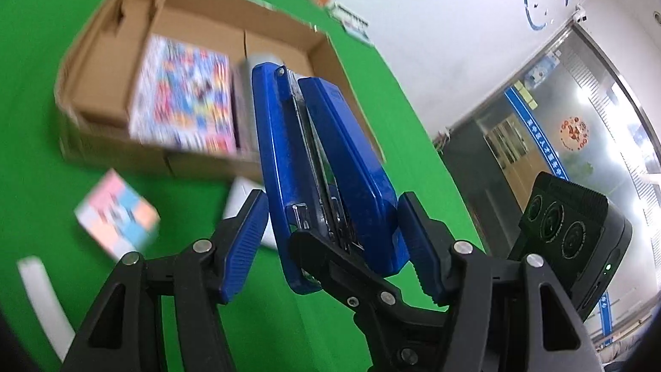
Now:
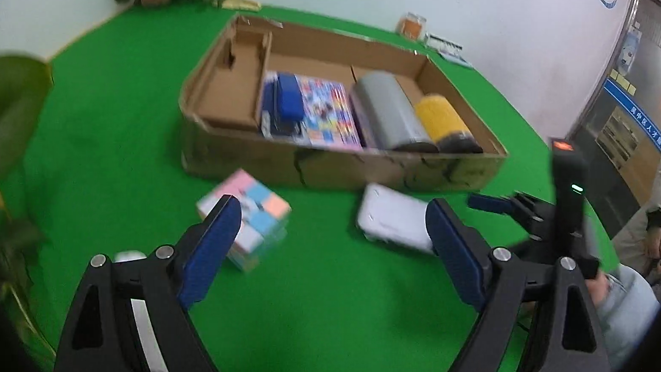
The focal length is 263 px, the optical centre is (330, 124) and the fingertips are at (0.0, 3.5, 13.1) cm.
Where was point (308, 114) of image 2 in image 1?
[185, 94]
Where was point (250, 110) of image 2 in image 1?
[124, 98]
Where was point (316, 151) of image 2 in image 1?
[184, 154]
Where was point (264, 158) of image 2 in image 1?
[134, 154]
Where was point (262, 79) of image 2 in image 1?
[144, 50]
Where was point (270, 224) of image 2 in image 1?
[140, 235]
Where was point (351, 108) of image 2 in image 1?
[230, 89]
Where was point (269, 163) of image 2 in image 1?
[139, 158]
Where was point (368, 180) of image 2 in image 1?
[237, 174]
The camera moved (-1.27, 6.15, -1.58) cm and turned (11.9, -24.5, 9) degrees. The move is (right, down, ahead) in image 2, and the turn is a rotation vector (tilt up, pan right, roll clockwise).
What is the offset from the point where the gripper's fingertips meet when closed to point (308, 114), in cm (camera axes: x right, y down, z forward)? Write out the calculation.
Same point in image 1: (185, 94)
Lens distortion: large, but it mostly cancels out here
With the camera's turn undone = (185, 94) rotated by (-11.9, 24.5, -9) degrees = (311, 162)
Parallax in y = 162 − 114 = 48 px
Pixels from centre = 162 − 124 = 38 px
Depth = (focal length × move down − pixels from centre × move ahead) / parallax = (263 × 6.15 − 38 × (-1.58)) / 48 = (1617.45 − (-60.04)) / 48 = 1677.49 / 48 = 34.9 cm
Right of the camera = (x − centre x) × depth / focal length = (308 − 330) × 34.9 / 263 = -2.9 cm
Down from the camera = (y − centre y) × depth / focal length = (114 − 124) × 34.9 / 263 = -1.3 cm
Offset = (right, down, depth) − fingertips = (-2.9, -1.3, 34.9) − (0.0, 3.5, 13.1) = (-2.9, -4.8, 21.8) cm
Between the fingers? no
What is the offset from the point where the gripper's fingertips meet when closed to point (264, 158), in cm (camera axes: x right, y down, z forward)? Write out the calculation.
Same point in image 1: (134, 154)
Lens distortion: too large to triangulate
Depth ≈ 25.3 cm
Right of the camera ≈ -6.5 cm
Down from the camera ≈ 3.4 cm
Offset = (right, down, depth) − fingertips = (-6.5, 3.4, 25.3) − (0.0, 3.5, 13.1) = (-6.5, -0.1, 12.2) cm
Between the fingers? no
